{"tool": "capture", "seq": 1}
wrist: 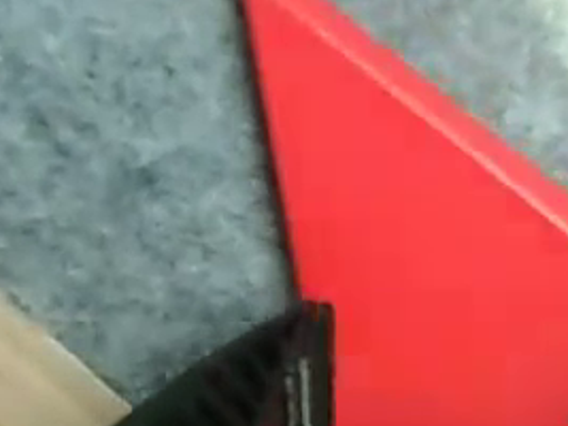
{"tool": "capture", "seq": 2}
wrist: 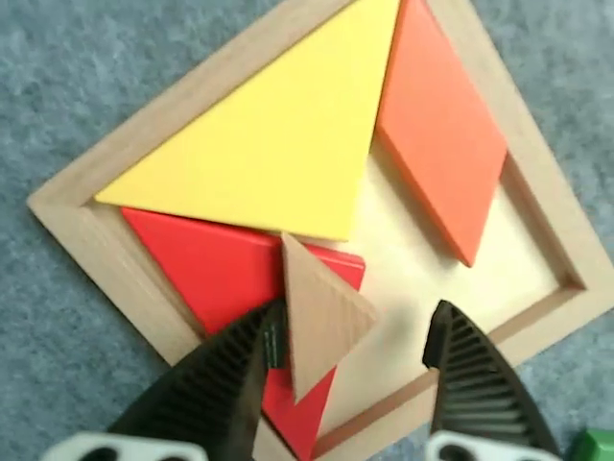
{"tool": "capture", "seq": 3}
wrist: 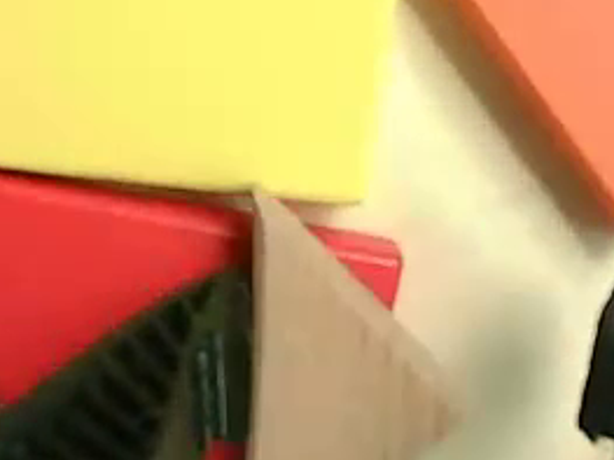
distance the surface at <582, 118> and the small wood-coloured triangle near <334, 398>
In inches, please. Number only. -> 1.7
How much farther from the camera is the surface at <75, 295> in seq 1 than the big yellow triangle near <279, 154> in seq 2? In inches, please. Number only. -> 0.8
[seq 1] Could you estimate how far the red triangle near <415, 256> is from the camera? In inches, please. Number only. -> 4.5
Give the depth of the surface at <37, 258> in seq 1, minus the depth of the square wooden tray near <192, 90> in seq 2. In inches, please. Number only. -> 0.9
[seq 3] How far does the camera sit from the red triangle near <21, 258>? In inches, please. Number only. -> 4.8
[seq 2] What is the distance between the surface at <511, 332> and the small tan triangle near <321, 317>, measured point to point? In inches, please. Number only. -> 2.3
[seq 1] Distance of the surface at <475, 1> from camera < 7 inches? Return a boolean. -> true
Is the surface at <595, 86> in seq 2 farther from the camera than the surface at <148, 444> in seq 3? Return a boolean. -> true
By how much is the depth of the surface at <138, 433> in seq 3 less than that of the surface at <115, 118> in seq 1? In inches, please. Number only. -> 0.9
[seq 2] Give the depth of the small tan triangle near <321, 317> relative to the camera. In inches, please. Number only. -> 4.6
